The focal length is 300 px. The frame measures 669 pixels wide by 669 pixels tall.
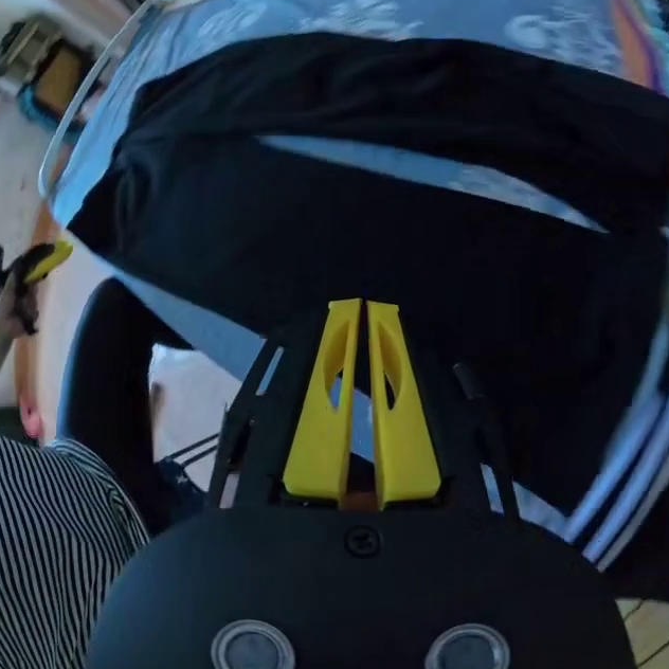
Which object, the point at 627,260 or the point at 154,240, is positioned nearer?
the point at 627,260

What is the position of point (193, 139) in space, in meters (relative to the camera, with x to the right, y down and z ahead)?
(-0.287, -0.371, 0.472)

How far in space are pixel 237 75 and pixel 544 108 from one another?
566 millimetres

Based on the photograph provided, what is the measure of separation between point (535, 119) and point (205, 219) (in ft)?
1.690

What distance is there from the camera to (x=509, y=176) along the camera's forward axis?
29.2cm

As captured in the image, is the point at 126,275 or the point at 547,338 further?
the point at 126,275

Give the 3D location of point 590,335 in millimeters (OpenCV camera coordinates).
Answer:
(290, 5, 261)

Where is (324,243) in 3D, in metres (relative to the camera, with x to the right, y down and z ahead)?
(-0.014, -0.116, 0.373)

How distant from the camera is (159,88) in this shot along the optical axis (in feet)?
1.772

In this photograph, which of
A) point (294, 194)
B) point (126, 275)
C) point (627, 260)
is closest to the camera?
point (627, 260)

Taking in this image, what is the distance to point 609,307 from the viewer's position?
0.250 m

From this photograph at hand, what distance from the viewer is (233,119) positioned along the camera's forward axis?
0.436 meters

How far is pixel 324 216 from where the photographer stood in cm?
37.4

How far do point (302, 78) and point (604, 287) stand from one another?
558 millimetres

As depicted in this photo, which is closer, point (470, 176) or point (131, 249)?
point (470, 176)

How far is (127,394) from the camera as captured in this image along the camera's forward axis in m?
0.551

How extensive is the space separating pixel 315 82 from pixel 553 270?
1.516 feet

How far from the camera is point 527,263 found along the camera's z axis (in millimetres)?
288

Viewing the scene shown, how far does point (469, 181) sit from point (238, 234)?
1.076ft

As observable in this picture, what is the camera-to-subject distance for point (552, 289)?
0.912ft

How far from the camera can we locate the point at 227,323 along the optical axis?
16.83 inches

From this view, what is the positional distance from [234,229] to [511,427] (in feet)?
1.505

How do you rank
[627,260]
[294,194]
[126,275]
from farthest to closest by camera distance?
[126,275]
[294,194]
[627,260]
